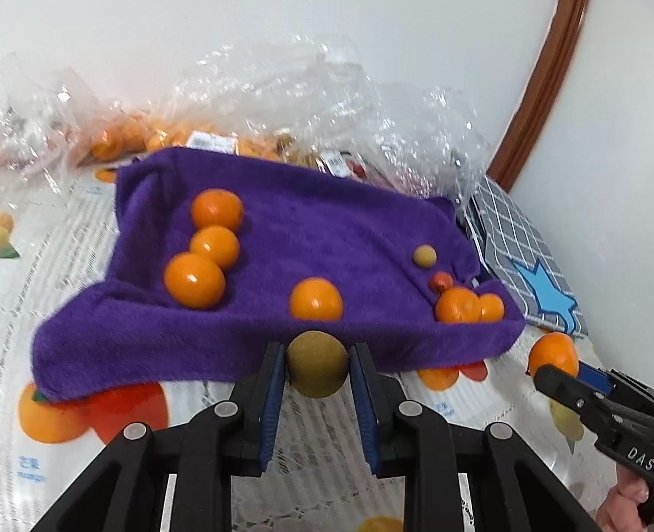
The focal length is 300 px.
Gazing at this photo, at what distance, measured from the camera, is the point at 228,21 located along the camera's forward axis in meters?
0.30

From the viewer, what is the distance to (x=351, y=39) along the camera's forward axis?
0.38 meters

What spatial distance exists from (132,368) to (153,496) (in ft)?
0.28

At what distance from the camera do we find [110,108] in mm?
245

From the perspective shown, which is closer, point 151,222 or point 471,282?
point 151,222

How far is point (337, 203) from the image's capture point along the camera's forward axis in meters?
0.33

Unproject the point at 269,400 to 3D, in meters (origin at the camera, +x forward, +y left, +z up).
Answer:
(0.084, 0.017, -0.041)

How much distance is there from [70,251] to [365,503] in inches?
9.69

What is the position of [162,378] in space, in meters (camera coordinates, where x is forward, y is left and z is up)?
(0.129, 0.083, -0.056)

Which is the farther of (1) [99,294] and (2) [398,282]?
(2) [398,282]

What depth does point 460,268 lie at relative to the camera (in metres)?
0.32

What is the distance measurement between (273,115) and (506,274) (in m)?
0.36

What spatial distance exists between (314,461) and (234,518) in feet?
0.17

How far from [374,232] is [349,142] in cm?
14.9

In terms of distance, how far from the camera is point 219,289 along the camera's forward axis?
16.7 centimetres

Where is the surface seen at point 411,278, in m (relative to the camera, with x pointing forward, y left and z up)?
(0.277, -0.079, -0.012)

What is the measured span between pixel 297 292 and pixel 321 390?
73 mm

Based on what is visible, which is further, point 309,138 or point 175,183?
point 309,138

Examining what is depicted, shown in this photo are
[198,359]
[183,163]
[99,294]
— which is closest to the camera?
[99,294]

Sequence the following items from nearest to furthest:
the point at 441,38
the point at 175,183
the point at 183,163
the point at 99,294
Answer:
1. the point at 99,294
2. the point at 175,183
3. the point at 183,163
4. the point at 441,38

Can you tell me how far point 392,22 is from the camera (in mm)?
369

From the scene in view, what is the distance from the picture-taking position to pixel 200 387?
0.14 m

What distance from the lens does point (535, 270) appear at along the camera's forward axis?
15.85 inches
